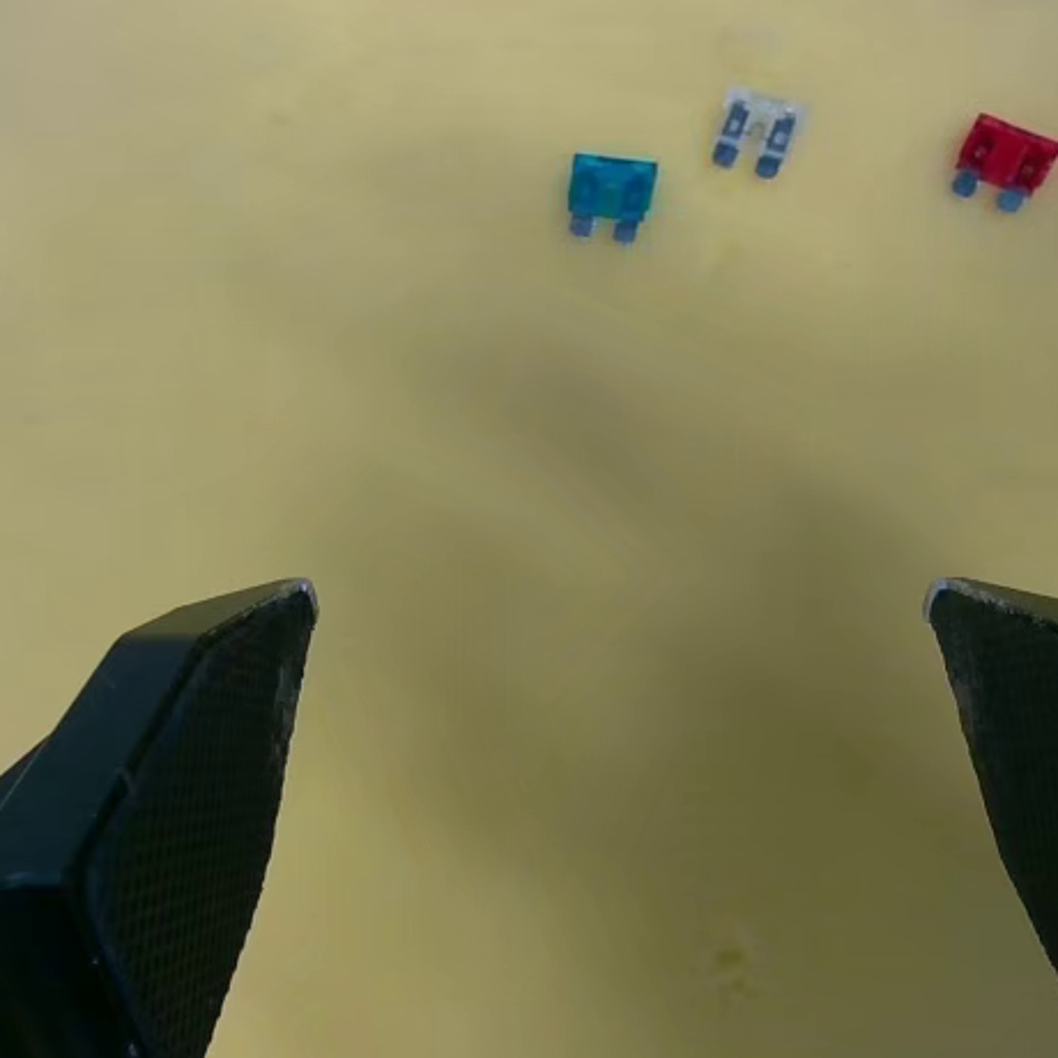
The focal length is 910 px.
Q1. How wide does the teal fuse located at (610, 192) measure (inches)? Number only.
A1. 0.7

Q2. Kindly provide the distance between the red fuse located at (1008, 157) and the teal fuse located at (610, 192). I need it in inches. Number only.
A2. 3.3

